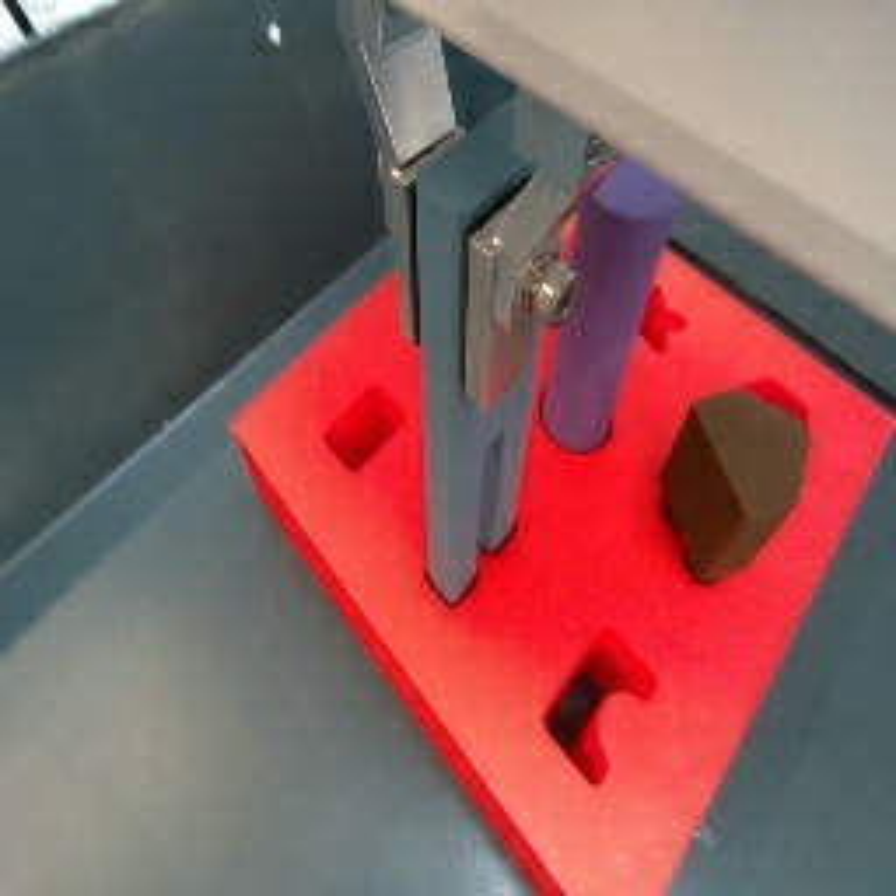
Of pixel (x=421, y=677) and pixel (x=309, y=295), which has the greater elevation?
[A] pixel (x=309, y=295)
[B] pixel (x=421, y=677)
[B]
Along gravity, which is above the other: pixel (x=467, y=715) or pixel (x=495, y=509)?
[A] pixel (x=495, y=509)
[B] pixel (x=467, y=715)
[A]
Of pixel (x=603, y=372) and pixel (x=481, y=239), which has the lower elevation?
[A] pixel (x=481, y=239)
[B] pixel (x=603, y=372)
[B]
